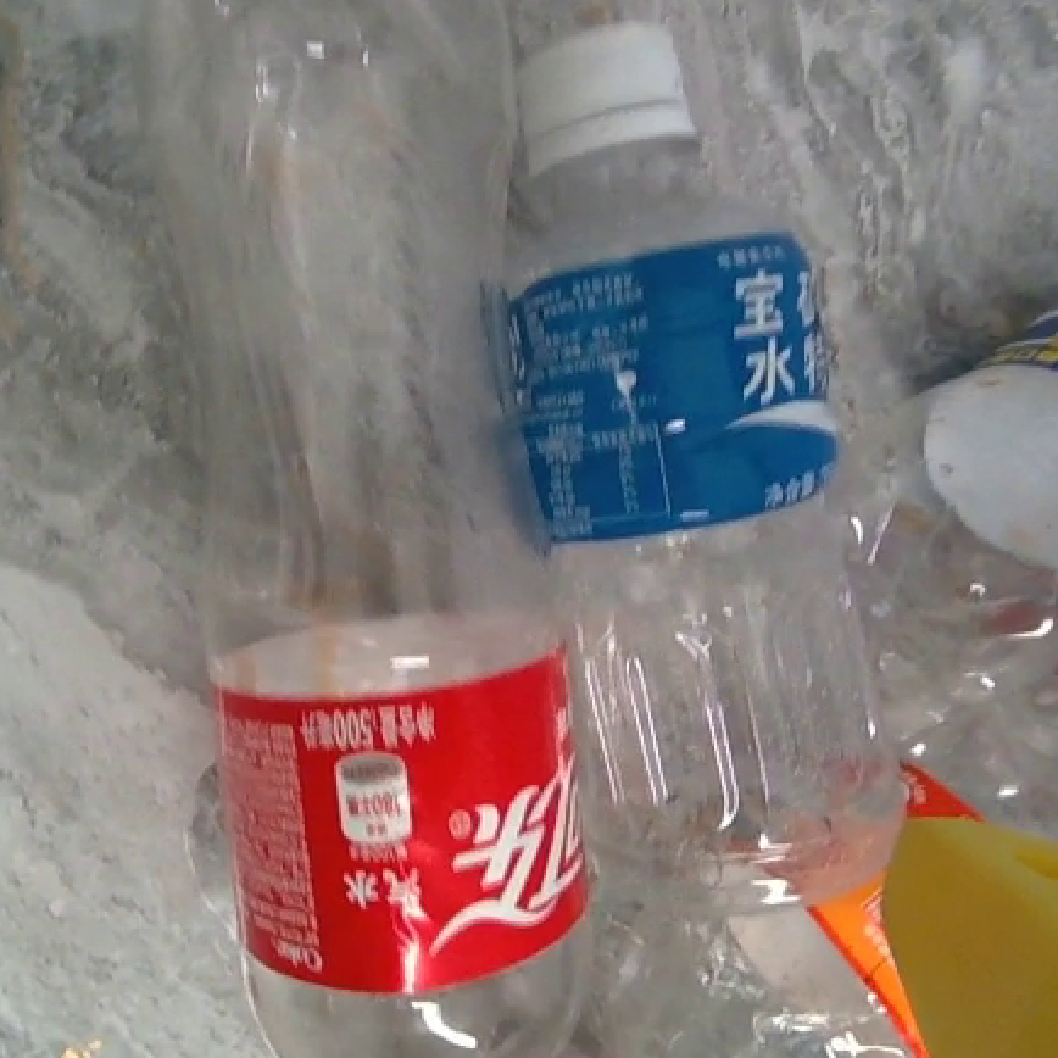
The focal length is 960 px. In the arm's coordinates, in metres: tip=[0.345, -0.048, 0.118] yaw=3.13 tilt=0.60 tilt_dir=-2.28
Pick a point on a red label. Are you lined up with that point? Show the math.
Red label: pixel (396, 837)
Where the gripper would land if lowered straight down: (270, 751)
Offset right in the picture ≈ 0.015 m
Offset up in the picture ≈ -0.012 m
Picture right, in the arm's axes = (cos(yaw), sin(yaw)) = (cos(3.13), sin(3.13)) = (-1.000, 0.012)
Picture up, in the arm's axes = (-sin(yaw), cos(yaw)) = (-0.012, -1.000)
Move = offset right × picture right + offset up × picture up = 0.015 × (-1.000, 0.012) + (-0.012) × (-0.012, -1.000) = (-0.015, 0.012) m
Target = tip + move = (0.345, -0.048) + (-0.015, 0.012) = (0.330, -0.036) m
Length of the move = √((-0.015)² + 0.012²) = 0.019 m
Lined up (within 0.02 m)? 0.019 < 0.02, so yes
